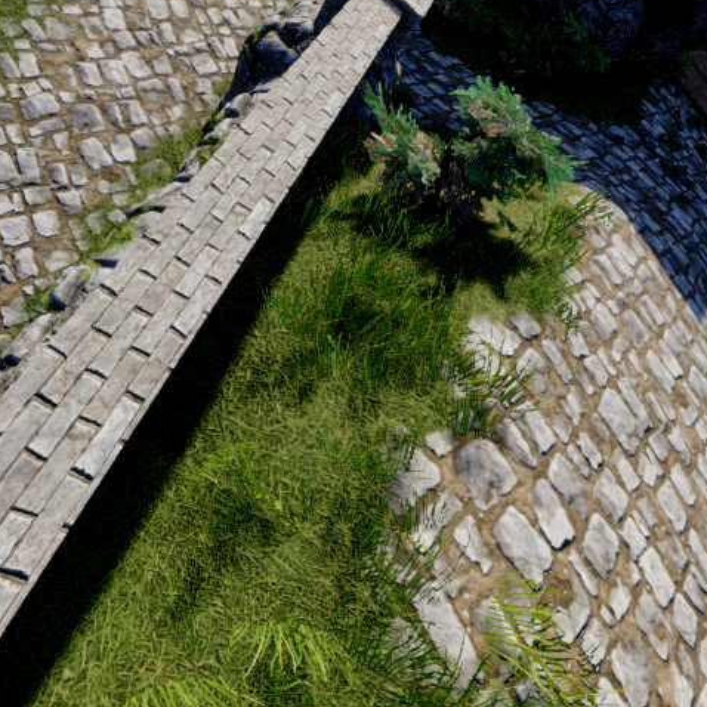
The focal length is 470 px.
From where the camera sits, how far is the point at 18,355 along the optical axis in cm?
308

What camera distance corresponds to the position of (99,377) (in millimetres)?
2109

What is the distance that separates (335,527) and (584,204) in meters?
4.32

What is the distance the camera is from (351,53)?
4.04m

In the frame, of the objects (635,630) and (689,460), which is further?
(689,460)

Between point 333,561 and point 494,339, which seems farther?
point 494,339

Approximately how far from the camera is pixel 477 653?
8.64ft

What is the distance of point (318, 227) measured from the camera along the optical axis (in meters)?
4.34

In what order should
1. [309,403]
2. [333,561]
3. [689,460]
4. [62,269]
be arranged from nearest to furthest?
[333,561] < [309,403] < [689,460] < [62,269]

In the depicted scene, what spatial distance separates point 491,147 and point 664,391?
2864 mm

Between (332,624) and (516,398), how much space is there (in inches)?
76.0

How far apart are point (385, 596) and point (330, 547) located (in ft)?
1.22

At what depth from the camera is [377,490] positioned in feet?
9.61

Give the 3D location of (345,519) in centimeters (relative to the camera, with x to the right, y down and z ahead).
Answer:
(-5, 93, 281)

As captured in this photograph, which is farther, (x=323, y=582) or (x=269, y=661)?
(x=323, y=582)

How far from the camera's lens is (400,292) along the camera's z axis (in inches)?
140

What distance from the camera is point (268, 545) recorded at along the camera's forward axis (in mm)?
2689

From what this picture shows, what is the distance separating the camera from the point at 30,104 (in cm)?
557

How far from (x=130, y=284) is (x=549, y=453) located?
292 centimetres

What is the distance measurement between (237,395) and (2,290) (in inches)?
151

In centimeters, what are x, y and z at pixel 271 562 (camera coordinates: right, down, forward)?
(-44, 110, 264)

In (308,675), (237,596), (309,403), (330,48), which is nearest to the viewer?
(308,675)

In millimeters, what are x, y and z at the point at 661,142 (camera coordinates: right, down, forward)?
(5623, -3864, 8320)
